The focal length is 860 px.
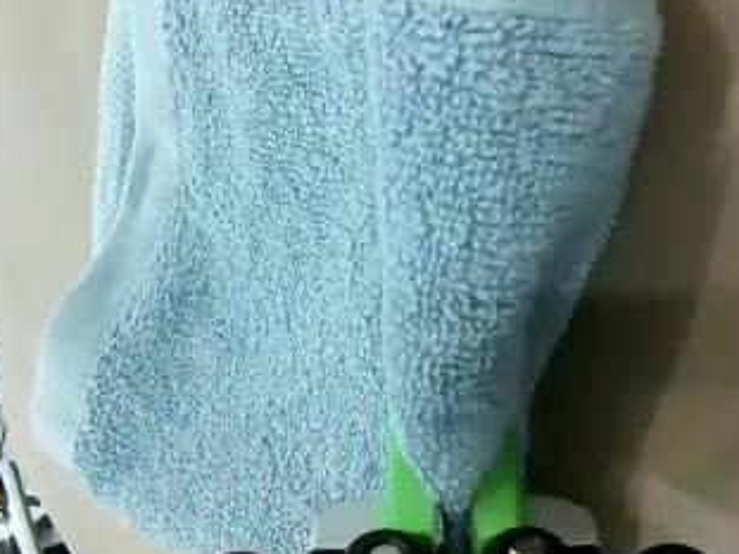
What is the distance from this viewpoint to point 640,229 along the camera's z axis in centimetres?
12.8

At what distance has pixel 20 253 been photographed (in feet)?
1.629

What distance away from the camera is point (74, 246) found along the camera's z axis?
0.390 meters

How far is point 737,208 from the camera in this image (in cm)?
11.3

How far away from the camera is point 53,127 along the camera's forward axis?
37.4 centimetres

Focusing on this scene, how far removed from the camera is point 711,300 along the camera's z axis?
12.1 cm

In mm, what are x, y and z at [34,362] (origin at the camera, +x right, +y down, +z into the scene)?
(-224, 59, 550)

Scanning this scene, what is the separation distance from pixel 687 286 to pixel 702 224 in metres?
0.010

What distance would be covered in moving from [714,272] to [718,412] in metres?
0.023

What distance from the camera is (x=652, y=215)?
0.411ft

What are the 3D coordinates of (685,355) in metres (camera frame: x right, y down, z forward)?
(0.049, 0.013, 0.127)

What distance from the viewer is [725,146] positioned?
11.2cm

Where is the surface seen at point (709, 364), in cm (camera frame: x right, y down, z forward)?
(5.1, 1.4, 12.4)

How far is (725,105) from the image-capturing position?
110 mm
